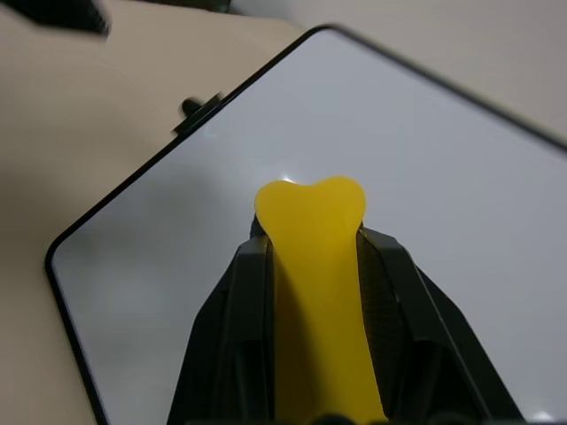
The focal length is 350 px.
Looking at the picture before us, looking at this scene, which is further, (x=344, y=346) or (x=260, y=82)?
(x=260, y=82)

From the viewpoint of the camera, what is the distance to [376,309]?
0.079 meters

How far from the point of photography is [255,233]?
106 mm

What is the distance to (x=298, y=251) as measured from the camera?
0.315 ft

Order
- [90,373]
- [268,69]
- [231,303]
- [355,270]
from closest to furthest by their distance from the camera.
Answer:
[231,303], [355,270], [90,373], [268,69]

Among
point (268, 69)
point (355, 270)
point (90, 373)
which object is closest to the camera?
point (355, 270)

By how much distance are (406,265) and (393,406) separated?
0.028 m

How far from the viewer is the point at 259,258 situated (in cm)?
8.1

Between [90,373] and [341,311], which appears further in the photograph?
[90,373]

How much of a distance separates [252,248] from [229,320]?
1.02 inches

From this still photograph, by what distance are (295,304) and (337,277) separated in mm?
13

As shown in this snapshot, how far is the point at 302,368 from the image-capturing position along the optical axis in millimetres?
86

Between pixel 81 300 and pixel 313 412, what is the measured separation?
13.9cm

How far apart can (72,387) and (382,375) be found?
152 mm

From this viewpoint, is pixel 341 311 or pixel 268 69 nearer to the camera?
pixel 341 311

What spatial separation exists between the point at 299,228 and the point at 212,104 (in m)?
0.145

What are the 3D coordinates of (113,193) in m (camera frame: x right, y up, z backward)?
(-0.096, 0.011, -0.202)

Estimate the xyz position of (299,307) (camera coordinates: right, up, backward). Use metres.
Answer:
(0.005, -0.025, -0.092)

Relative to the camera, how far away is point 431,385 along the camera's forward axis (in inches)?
2.49

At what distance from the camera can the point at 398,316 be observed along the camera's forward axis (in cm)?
6.5

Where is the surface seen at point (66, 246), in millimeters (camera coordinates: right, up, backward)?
(-117, -19, -191)

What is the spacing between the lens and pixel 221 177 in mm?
183

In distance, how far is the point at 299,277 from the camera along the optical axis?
9.4cm
